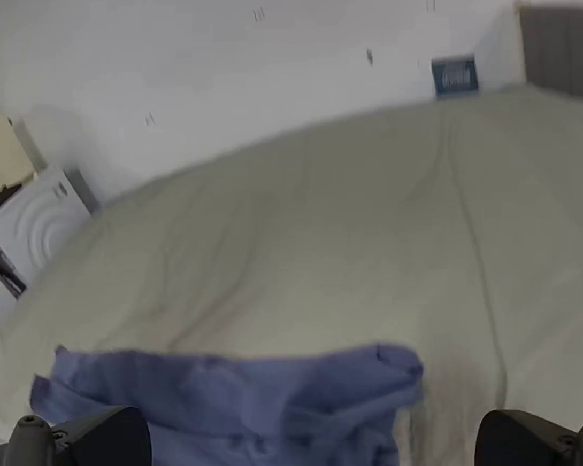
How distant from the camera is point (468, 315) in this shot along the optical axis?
0.28 meters

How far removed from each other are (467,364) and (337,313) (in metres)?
0.16

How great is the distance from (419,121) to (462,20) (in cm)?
57.3

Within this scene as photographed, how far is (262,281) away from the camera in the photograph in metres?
0.44

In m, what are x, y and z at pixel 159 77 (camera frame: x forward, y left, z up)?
(1.146, 0.575, 0.686)

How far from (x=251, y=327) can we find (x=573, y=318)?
38.1 centimetres

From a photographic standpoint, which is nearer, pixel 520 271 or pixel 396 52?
pixel 520 271

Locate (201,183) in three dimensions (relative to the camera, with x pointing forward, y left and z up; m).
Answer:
(0.950, 0.290, 0.162)

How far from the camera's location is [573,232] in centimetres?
29.0

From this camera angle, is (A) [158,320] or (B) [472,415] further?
(A) [158,320]

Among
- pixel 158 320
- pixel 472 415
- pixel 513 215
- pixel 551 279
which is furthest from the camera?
pixel 158 320

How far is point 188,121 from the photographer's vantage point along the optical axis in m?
1.25

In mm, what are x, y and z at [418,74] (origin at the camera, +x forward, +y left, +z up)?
(1000, -467, 621)

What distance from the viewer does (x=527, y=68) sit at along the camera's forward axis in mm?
759

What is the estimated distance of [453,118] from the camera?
69.6 cm

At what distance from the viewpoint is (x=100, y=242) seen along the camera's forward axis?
90.8 centimetres

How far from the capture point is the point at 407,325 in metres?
0.29

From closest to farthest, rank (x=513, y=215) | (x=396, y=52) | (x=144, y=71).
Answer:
(x=513, y=215) < (x=396, y=52) < (x=144, y=71)

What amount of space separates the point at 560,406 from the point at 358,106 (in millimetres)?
1156

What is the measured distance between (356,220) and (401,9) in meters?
0.94

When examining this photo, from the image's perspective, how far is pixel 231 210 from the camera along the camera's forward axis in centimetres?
67.8

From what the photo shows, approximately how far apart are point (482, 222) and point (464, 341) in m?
0.20

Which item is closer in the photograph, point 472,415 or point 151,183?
point 472,415
